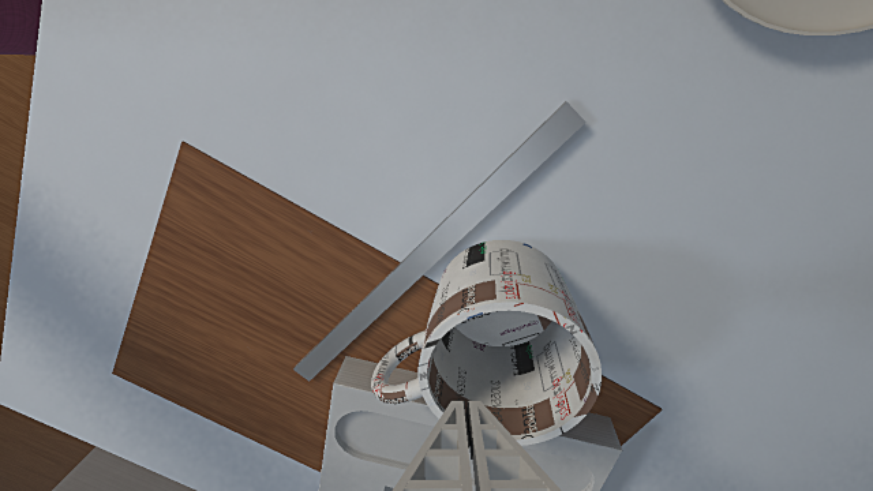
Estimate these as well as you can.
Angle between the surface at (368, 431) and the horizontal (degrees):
0 degrees
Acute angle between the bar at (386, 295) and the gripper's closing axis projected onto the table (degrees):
47 degrees
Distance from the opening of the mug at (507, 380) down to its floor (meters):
0.074 metres
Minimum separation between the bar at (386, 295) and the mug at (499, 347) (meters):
0.007 metres
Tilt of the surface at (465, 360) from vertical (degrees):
3 degrees
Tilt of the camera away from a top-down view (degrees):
24 degrees
